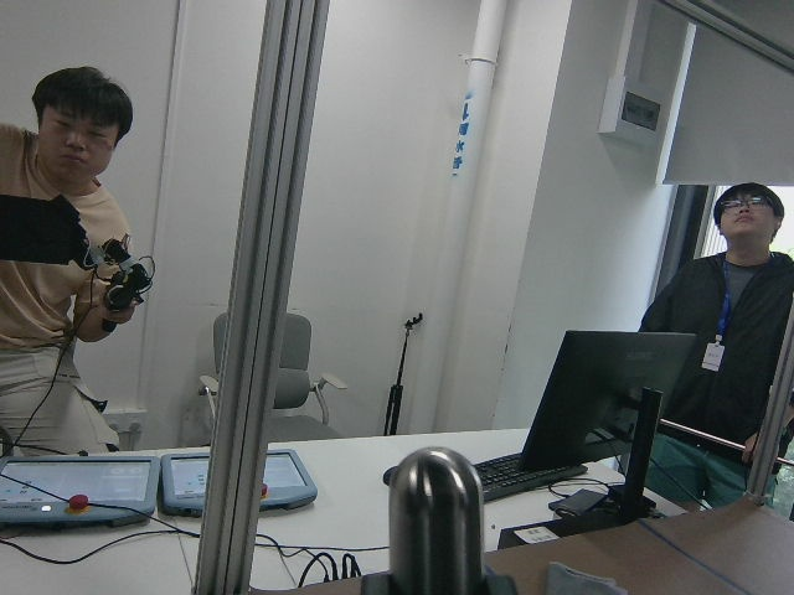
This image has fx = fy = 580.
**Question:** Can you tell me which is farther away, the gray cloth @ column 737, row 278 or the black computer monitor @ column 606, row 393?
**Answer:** The gray cloth.

